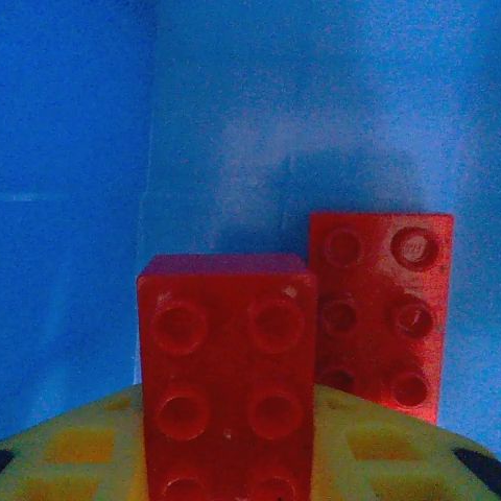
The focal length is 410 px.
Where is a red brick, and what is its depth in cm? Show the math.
Position in the image: (229, 375)
Opposite edges: (142, 377), (313, 377)
Apparent size = 313 - 142 = 171 px
Physical size ~ 3.0 cm
Depth = focal length * physical size / apparent size = 410 * 3.0 / 171 = 7.2 cm
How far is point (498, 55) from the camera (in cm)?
9.7
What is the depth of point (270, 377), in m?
0.07
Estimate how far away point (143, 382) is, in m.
0.07
